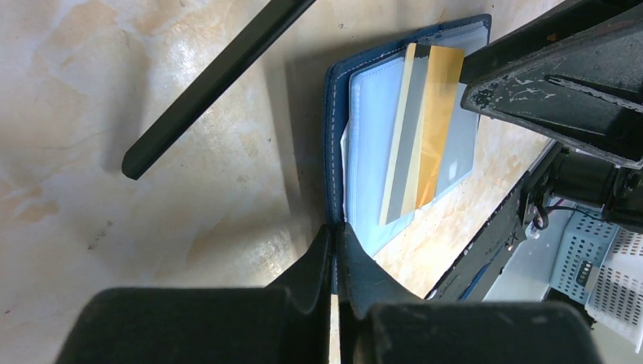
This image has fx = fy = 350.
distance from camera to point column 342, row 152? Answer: 5.3 in
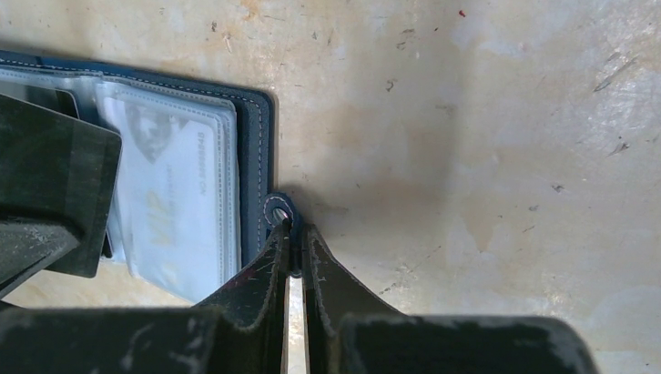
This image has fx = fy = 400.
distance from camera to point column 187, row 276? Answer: 6.7 in
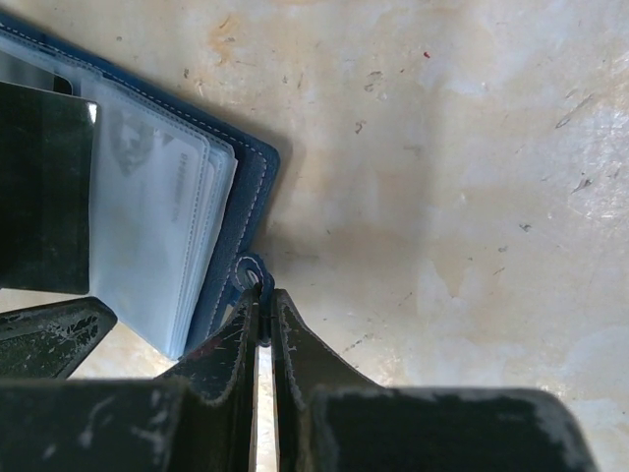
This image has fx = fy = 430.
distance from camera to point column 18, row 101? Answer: 5.3 in
